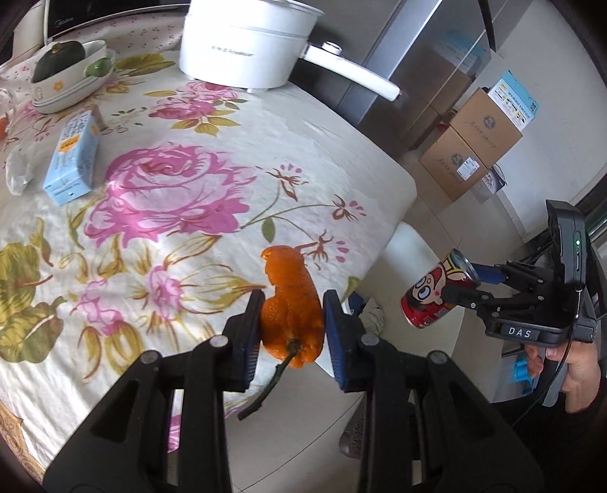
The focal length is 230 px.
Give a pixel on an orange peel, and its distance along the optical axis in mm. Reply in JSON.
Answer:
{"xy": [292, 319], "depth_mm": 98}

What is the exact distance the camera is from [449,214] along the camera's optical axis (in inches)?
39.37

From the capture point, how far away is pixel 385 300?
1.591 ft

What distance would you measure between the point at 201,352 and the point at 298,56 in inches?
17.12

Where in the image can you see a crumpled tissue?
[17,171]

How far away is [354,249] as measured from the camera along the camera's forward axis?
0.230 m

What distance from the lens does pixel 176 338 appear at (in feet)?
0.458

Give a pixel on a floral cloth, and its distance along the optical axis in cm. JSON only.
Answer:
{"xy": [190, 182], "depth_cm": 20.4}

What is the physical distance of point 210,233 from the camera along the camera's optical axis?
0.610 ft

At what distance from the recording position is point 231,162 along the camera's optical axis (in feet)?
0.771

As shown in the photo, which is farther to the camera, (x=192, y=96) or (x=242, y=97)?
(x=242, y=97)

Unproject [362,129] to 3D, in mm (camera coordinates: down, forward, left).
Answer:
(-272, 516, -172)

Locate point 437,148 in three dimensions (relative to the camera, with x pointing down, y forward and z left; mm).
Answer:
(-491, 1020, -781)

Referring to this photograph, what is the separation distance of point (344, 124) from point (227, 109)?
8.12 inches

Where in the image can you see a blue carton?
[74,156]

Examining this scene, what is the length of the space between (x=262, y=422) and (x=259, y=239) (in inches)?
15.77

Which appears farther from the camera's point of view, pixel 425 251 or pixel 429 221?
pixel 429 221

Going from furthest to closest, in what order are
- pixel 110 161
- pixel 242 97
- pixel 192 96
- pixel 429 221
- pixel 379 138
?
pixel 429 221, pixel 379 138, pixel 242 97, pixel 192 96, pixel 110 161

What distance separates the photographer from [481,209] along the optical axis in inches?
51.47

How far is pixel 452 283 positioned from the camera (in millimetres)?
179

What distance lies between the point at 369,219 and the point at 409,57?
0.388 metres

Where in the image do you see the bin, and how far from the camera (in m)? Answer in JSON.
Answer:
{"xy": [414, 247], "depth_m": 0.377}

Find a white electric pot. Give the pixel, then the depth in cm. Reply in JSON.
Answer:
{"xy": [247, 42], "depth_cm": 23.7}
